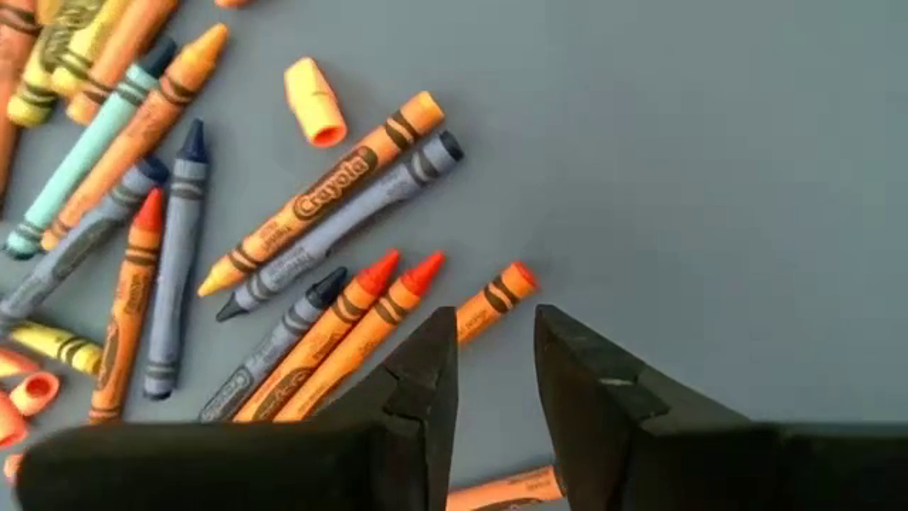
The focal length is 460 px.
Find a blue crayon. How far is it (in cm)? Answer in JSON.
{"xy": [190, 168], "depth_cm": 13.4}
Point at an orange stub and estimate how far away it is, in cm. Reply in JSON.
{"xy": [33, 395], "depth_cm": 15.7}
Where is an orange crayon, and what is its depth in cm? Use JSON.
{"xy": [417, 118], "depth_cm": 11.7}
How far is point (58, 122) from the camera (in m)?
0.14
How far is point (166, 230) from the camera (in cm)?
13.9
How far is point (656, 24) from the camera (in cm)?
10.7
